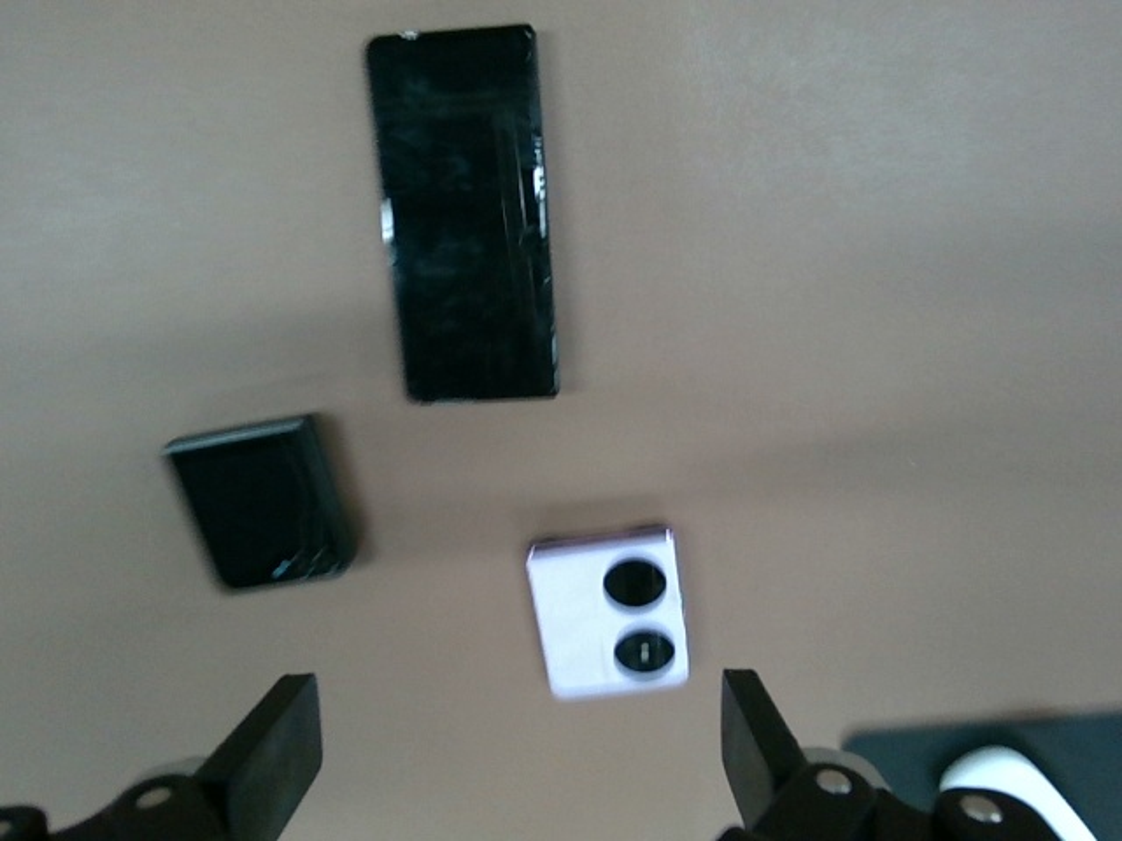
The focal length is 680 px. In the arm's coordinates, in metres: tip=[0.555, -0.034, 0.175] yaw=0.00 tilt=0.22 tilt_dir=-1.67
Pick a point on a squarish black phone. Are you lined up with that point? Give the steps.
Squarish black phone: at (265, 500)
Going straight down, the gripper lands at: (552, 441)
Gap right in the picture ≈ -0.143 m
Gap up in the picture ≈ -0.024 m
Picture right, in the arm's axes = (cos(yaw), sin(yaw)) = (cos(0.00), sin(0.00)) = (1.000, 0.000)
Picture up, in the arm's axes = (-sin(yaw), cos(yaw)) = (0.000, 1.000)
Move = gap right × picture right + gap up × picture up = -0.143 × (1.000, 0.000) + (-0.024) × (0.000, 1.000) = (-0.143, -0.024) m
New position = tip + move = (0.555, -0.034) + (-0.143, -0.024) = (0.412, -0.058) m
Distance to move = √((-0.143)² + (-0.024)²) = 0.145 m
Lined up (within 0.02 m)? 0.145 ≥ 0.02, so no
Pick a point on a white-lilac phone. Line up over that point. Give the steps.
White-lilac phone: at (609, 615)
Going straight down, the gripper lands at: (552, 441)
Gap right in the picture ≈ 0.027 m
Gap up in the picture ≈ -0.091 m
Picture right, in the arm's axes = (cos(yaw), sin(yaw)) = (cos(0.00), sin(0.00)) = (1.000, 0.000)
Picture up, in the arm's axes = (-sin(yaw), cos(yaw)) = (0.000, 1.000)
Move = gap right × picture right + gap up × picture up = 0.027 × (1.000, 0.000) + (-0.091) × (0.000, 1.000) = (0.027, -0.091) m
New position = tip + move = (0.555, -0.034) + (0.027, -0.091) = (0.582, -0.125) m
Distance to move = √(0.027² + (-0.091)²) = 0.095 m
Lined up already (within 0.02 m)? 0.095 ≥ 0.02, so no
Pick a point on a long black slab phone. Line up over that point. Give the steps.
Long black slab phone: at (465, 212)
Going straight down, the gripper lands at: (552, 441)
Gap right in the picture ≈ -0.035 m
Gap up in the picture ≈ 0.109 m
Picture right, in the arm's axes = (cos(yaw), sin(yaw)) = (cos(0.00), sin(0.00)) = (1.000, 0.000)
Picture up, in the arm's axes = (-sin(yaw), cos(yaw)) = (0.000, 1.000)
Move = gap right × picture right + gap up × picture up = -0.035 × (1.000, 0.000) + 0.109 × (0.000, 1.000) = (-0.035, 0.109) m
New position = tip + move = (0.555, -0.034) + (-0.035, 0.109) = (0.520, 0.075) m
Distance to move = √((-0.035)² + 0.109²) = 0.114 m
Lined up already (within 0.02 m)? 0.114 ≥ 0.02, so no
